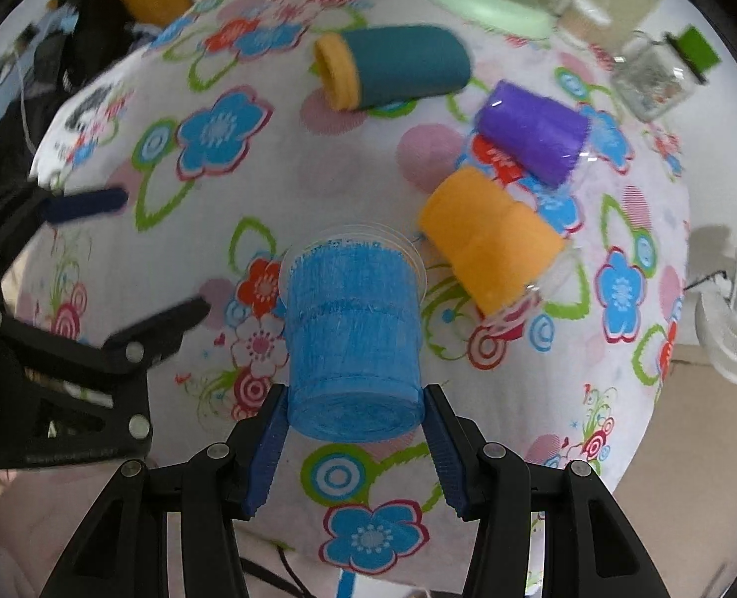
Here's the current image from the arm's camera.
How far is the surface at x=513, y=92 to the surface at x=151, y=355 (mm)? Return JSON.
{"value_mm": 253}
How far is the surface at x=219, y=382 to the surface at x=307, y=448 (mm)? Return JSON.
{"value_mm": 77}
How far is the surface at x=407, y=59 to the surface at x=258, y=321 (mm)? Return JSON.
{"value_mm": 209}
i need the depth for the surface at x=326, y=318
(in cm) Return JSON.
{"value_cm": 11.2}
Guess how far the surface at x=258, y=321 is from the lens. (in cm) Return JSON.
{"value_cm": 19.4}
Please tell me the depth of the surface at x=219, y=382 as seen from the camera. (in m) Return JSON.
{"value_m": 0.190}
